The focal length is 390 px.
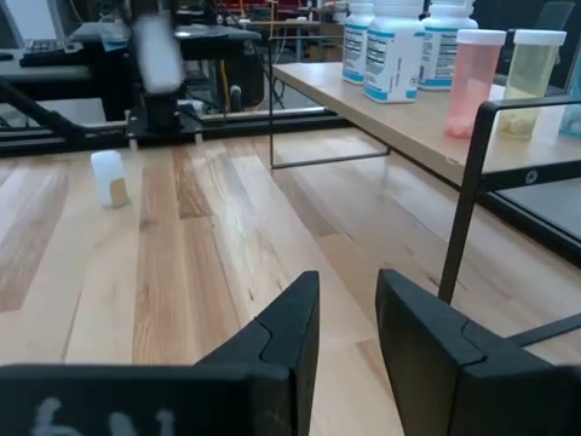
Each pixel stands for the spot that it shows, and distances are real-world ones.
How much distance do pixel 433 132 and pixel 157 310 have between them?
25.3 cm

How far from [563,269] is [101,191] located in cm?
51.6

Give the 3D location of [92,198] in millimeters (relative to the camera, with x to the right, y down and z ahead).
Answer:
(-253, -25, 512)

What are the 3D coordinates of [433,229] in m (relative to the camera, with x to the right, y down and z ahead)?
(0.162, 0.013, 0.435)

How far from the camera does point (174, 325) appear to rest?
0.309 metres

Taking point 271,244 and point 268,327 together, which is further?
point 271,244

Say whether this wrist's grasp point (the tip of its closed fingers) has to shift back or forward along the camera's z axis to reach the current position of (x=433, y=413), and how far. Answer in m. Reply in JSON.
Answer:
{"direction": "back", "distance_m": 0.041}

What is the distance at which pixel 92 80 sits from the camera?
111.7cm

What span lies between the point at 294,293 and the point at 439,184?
0.503m

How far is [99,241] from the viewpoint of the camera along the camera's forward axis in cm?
41.8

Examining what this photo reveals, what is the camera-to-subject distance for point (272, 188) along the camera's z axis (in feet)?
1.755

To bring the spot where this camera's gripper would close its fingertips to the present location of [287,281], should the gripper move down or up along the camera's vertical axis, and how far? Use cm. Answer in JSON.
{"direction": "down", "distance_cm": 3.8}

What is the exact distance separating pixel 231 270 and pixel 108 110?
968mm

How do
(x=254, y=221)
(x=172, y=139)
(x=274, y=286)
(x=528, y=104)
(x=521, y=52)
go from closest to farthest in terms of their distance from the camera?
(x=528, y=104) < (x=521, y=52) < (x=274, y=286) < (x=254, y=221) < (x=172, y=139)

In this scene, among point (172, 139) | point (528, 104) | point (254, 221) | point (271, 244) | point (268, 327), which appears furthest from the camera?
point (172, 139)

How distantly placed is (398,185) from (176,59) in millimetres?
391

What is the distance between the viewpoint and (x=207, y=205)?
48.9cm

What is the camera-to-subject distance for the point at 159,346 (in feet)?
0.954

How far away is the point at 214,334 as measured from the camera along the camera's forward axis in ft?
0.982

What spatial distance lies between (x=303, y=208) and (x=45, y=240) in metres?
0.282

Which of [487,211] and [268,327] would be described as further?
[487,211]

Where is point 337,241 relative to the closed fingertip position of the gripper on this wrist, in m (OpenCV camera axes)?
(0.034, 0.006, 0.307)

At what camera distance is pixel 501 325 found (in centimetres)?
30.3

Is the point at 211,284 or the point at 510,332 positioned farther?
the point at 211,284

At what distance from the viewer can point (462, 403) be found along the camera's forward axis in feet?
0.186

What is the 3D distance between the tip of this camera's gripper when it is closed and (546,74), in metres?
0.213

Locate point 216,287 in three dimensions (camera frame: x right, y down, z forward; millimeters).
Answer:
(-65, 61, 349)
